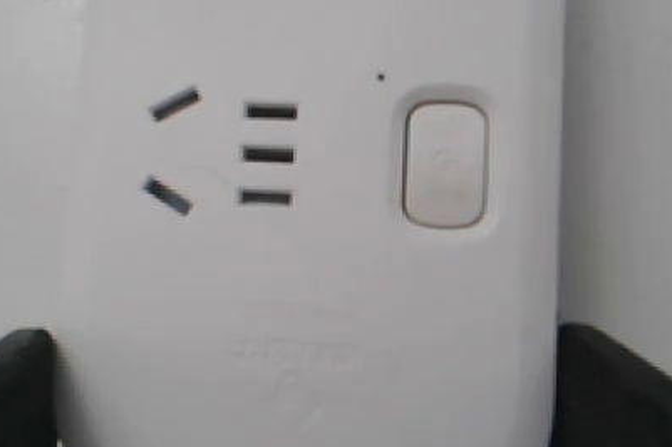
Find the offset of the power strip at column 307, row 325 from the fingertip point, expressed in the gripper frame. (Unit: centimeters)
right by 0.0 cm, up by 1.7 cm, back by 0.3 cm
